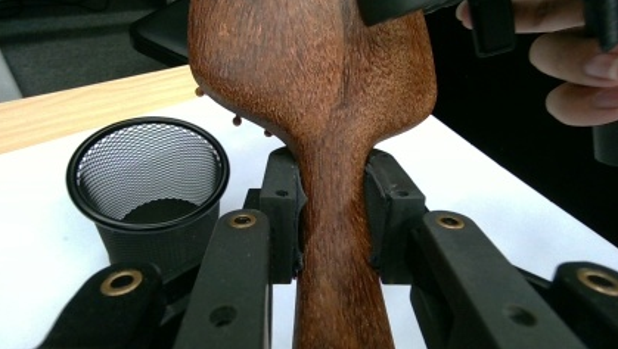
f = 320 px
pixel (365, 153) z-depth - 3.9 inches
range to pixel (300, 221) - 3.7 inches
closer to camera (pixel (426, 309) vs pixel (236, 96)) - Pixel (426, 309)
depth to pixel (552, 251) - 14.6 inches
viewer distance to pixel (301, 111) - 3.8 inches
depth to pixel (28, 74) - 48.1 inches
